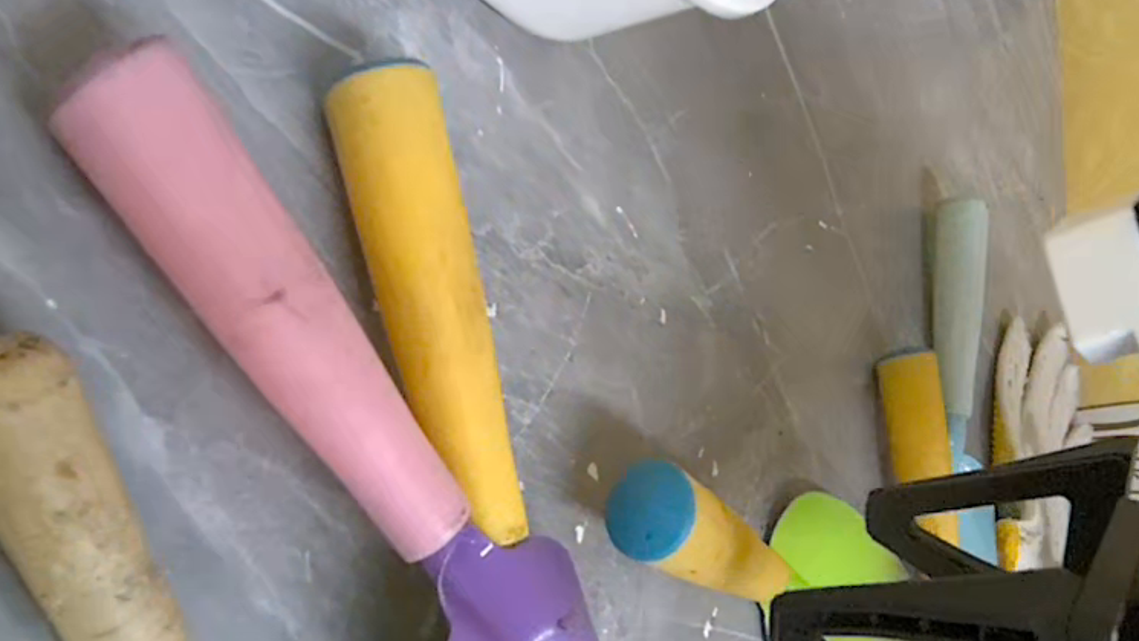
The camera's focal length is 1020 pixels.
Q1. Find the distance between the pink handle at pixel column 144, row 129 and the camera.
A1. 0.173 m

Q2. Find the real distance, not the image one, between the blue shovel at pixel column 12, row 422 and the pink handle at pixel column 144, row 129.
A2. 0.051 m

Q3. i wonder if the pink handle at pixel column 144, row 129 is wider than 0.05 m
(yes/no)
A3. no

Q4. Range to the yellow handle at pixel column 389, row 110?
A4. 0.218 m

